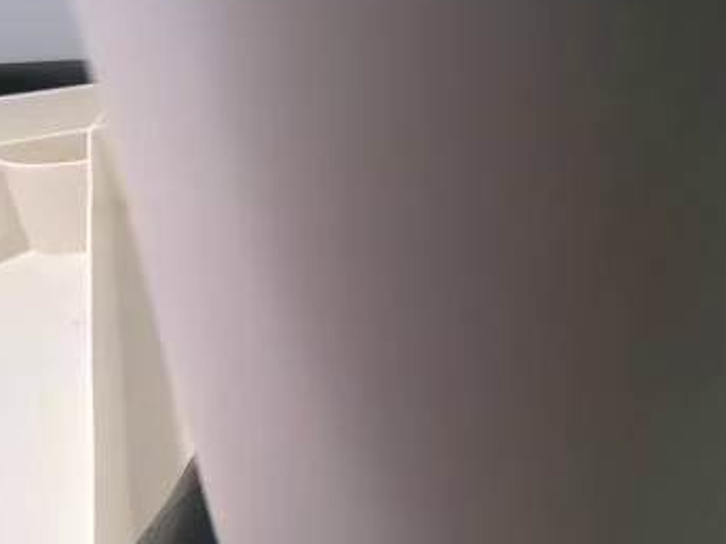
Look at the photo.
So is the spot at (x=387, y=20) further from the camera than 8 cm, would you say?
Nope.
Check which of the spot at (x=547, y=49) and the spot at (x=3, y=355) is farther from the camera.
The spot at (x=3, y=355).
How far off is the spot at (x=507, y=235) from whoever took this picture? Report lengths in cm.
4.4 cm.
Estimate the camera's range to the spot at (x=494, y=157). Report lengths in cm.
4.3 cm.
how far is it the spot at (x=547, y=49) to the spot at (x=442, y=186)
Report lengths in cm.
0.9 cm.
